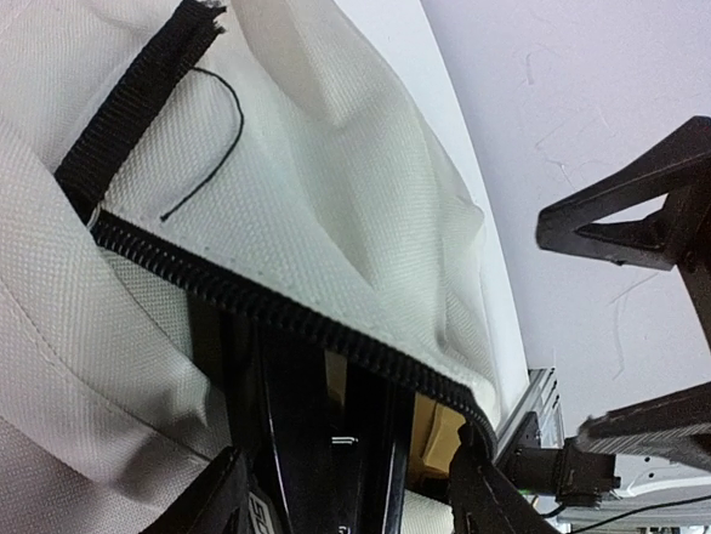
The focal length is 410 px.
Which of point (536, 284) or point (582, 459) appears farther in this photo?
point (536, 284)

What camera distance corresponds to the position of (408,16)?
0.487 metres

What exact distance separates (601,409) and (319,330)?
2.150ft

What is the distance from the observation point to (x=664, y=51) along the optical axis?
14.58 inches

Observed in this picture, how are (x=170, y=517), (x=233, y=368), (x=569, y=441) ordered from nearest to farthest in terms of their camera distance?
(x=170, y=517), (x=233, y=368), (x=569, y=441)

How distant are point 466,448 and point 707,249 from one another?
0.129 metres

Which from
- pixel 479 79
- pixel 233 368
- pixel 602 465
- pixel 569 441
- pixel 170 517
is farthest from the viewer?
pixel 479 79

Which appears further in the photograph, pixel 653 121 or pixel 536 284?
pixel 536 284

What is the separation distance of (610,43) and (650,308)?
362 mm

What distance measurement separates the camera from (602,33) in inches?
16.30

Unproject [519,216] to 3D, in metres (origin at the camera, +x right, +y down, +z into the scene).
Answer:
(0.237, -0.071, 0.560)

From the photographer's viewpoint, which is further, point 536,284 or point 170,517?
point 536,284

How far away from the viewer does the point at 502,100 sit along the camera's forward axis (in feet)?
1.730

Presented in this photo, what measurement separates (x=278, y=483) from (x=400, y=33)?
0.513 metres

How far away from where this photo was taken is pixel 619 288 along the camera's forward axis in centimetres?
49.4

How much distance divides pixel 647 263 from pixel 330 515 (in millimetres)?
153

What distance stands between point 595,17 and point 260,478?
60.2 centimetres

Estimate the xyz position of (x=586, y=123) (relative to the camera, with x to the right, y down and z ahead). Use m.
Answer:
(0.307, -0.189, 0.466)

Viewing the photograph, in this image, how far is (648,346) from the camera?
1.580ft

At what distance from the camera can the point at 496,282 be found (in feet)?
1.749

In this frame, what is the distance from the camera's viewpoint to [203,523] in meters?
0.062

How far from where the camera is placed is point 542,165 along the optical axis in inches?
20.49

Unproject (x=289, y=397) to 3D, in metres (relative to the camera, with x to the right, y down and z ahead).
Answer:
(-0.016, 0.031, 0.094)
